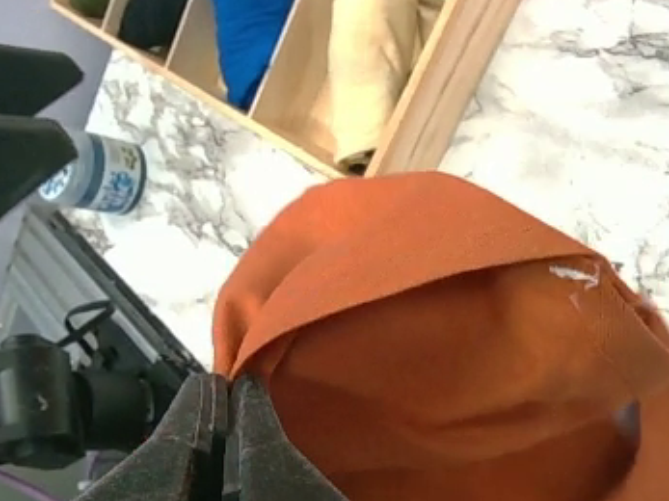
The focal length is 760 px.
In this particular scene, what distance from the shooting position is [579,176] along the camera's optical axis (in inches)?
15.38

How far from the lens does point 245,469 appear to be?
90mm

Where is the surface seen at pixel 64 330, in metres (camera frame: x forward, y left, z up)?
(0.700, 0.258, -0.076)

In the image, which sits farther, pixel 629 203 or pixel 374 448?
pixel 629 203

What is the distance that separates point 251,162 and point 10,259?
38.6 centimetres

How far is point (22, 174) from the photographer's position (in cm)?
23.5

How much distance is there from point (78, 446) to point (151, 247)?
183 mm

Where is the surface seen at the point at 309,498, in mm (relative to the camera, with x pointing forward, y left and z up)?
(82, 3, -27)

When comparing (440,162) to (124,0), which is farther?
(124,0)

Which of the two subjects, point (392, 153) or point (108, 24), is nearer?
point (392, 153)

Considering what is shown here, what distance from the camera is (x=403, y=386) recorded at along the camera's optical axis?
169mm

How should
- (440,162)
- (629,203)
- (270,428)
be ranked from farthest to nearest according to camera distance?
(440,162)
(629,203)
(270,428)

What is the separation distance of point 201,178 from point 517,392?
452mm

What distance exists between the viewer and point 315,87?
1.663 feet

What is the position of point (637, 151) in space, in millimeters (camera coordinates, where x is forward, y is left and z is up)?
(374, -142, 46)

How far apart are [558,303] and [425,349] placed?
0.03 m

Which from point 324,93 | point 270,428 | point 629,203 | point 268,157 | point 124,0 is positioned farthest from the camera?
point 124,0

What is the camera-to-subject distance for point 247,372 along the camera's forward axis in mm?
137

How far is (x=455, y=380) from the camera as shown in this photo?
17.3 cm

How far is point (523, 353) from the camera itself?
176 millimetres

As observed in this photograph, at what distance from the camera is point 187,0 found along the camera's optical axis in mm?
556

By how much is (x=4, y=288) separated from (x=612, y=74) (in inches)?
25.93

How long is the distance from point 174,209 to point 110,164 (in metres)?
0.07
